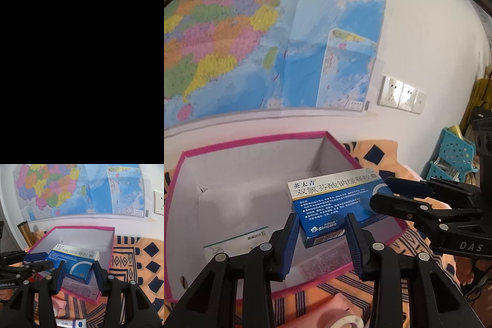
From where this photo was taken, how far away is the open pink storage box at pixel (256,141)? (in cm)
approximately 26.3 centimeters
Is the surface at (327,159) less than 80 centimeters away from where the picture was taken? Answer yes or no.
yes
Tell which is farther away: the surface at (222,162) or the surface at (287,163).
the surface at (287,163)
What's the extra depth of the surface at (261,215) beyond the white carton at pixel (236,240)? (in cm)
approximately 6.9 centimeters
